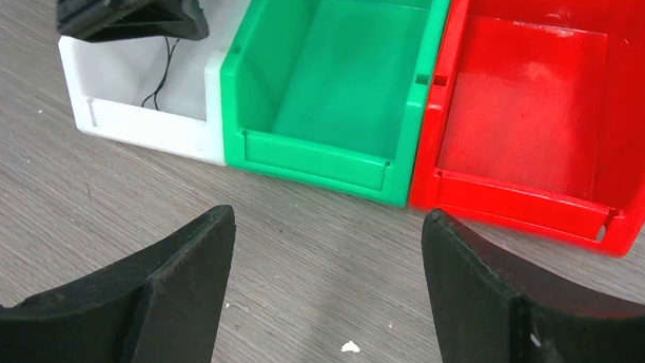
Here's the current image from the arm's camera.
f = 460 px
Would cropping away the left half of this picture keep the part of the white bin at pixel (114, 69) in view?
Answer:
no
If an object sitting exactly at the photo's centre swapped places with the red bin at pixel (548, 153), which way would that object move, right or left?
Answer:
right
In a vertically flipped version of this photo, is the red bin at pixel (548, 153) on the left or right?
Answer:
right
